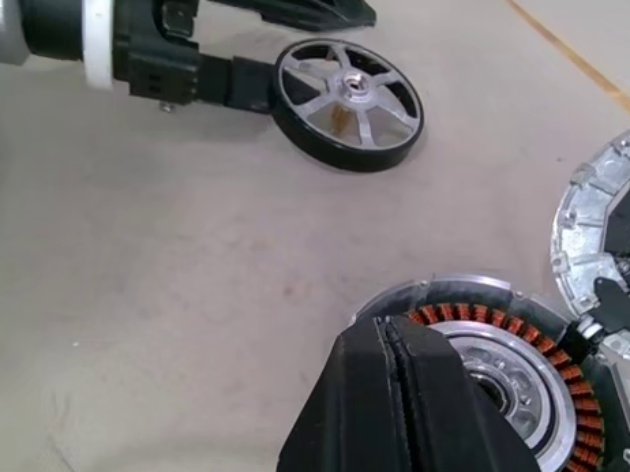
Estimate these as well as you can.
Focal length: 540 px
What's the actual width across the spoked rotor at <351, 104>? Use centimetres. 8.2 centimetres
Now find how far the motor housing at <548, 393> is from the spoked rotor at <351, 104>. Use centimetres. 18.0 centimetres
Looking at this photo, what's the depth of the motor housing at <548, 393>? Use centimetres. 17.0 centimetres
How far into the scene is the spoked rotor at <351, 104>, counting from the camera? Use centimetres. 28.0 centimetres
